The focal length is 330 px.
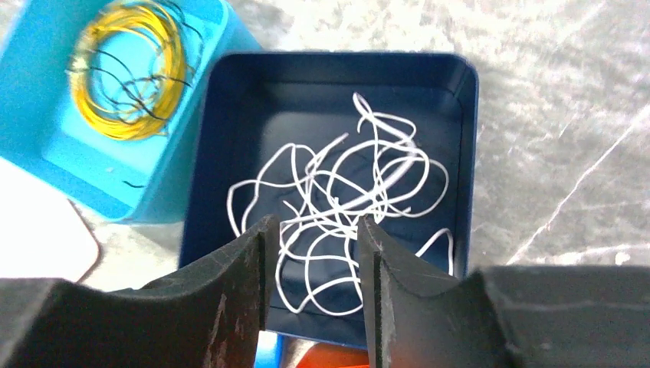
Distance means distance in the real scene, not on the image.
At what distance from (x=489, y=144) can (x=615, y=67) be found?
106mm

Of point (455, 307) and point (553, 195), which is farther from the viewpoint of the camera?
point (553, 195)

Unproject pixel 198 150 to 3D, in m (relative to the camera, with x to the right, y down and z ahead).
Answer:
(-0.091, -0.022, 0.228)

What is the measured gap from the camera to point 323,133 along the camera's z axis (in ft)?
0.891

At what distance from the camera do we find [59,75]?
31.7 centimetres

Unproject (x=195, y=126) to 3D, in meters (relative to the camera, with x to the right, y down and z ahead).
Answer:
(-0.102, -0.042, 0.250)

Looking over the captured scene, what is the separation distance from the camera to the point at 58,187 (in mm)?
249

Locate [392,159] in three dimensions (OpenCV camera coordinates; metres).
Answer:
(0.048, -0.018, 0.259)

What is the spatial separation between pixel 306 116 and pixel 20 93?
0.260m

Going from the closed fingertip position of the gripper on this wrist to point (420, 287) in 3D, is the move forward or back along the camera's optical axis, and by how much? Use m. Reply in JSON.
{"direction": "back", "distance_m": 0.081}

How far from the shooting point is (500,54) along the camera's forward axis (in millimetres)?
257

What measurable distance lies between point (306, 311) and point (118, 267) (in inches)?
6.92

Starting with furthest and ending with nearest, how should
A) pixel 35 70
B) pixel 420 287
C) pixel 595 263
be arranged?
pixel 35 70 > pixel 595 263 > pixel 420 287

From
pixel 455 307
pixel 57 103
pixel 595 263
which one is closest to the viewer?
pixel 455 307

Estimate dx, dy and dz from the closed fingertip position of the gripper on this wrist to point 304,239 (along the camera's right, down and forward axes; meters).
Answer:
(-0.015, 0.026, 0.114)

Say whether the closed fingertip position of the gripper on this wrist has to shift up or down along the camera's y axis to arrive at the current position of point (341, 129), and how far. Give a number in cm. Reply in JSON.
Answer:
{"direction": "up", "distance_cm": 6.1}

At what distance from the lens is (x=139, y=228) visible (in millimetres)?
293

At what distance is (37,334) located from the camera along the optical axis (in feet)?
0.105

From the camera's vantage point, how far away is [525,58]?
253 mm

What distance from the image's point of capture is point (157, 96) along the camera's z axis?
29.7 cm

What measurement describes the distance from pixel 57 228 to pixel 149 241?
0.097 m

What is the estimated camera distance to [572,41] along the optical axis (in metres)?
0.249

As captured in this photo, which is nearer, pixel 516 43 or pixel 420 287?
pixel 420 287

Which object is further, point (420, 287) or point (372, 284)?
point (372, 284)

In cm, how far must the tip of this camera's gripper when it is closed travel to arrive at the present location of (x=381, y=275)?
6.9

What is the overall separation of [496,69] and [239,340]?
0.859ft

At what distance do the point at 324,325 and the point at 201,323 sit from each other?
0.180 meters
